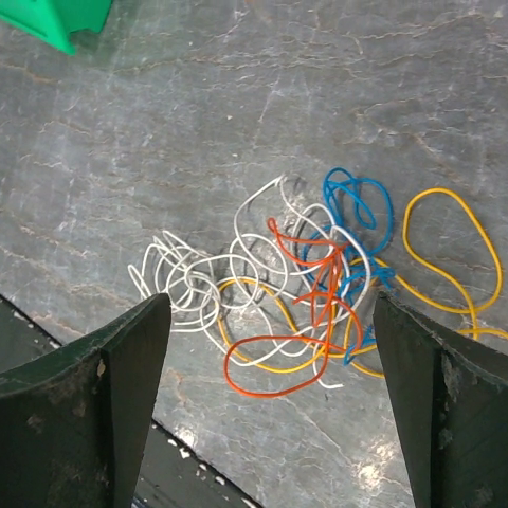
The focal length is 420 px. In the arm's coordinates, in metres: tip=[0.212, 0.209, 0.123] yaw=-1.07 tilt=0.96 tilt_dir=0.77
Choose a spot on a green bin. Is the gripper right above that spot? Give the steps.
Green bin: pixel (49, 20)
Where the gripper would land: (333, 288)
Error right in the picture ≈ -0.176 m
Error up in the picture ≈ 0.177 m
Picture right, in the arm's axes = (cos(yaw), sin(yaw)) = (cos(-1.07), sin(-1.07)) = (0.480, -0.877)
Picture up, in the arm's axes = (-sin(yaw), cos(yaw)) = (0.877, 0.480)
Move = error right × picture right + error up × picture up = -0.176 × (0.480, -0.877) + 0.177 × (0.877, 0.480) = (0.071, 0.239) m
New position = tip + move = (0.212, 0.209) + (0.071, 0.239) = (0.283, 0.448) m
Distance to move = √(0.071² + 0.239²) = 0.249 m
Lined up (within 0.02 m)? 0.249 ≥ 0.02, so no
